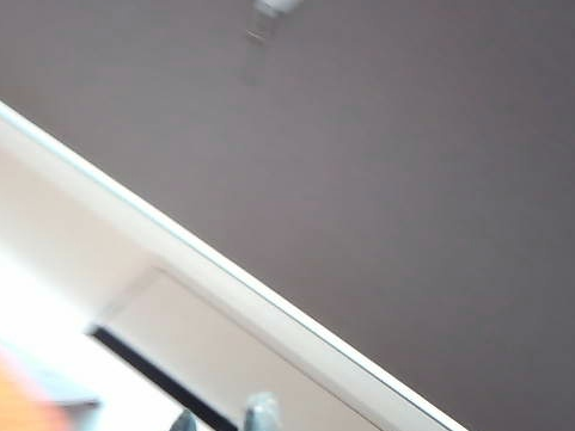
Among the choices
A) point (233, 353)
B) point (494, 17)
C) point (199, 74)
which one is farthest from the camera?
point (233, 353)

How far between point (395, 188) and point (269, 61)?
0.412 feet

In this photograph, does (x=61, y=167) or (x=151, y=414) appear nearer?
(x=151, y=414)

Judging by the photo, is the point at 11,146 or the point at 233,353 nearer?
the point at 233,353

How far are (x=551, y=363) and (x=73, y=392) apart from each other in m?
0.339

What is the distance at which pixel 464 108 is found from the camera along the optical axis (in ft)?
1.122

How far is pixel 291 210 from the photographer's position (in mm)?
435

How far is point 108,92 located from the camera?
450 millimetres

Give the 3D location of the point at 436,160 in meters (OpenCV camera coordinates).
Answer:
(0.100, -0.037, 0.366)

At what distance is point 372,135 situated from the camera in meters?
0.375

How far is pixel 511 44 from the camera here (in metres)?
0.315

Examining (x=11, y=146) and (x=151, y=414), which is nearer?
(x=151, y=414)

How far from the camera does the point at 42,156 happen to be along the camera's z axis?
20.25 inches

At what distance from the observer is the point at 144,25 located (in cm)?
40.4

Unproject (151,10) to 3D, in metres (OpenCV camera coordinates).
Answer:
(-0.100, -0.151, 0.395)

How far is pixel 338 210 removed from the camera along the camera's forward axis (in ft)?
1.365

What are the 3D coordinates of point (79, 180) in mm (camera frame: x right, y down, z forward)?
(-198, -33, 513)

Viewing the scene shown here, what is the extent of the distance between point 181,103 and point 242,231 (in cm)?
11.9

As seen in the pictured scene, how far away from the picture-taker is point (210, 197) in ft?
1.518

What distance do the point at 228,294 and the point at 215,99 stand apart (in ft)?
0.583

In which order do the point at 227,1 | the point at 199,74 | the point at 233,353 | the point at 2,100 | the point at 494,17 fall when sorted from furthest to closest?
the point at 2,100
the point at 233,353
the point at 199,74
the point at 227,1
the point at 494,17

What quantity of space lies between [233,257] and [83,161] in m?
0.185

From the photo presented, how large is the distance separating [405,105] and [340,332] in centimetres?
21.4
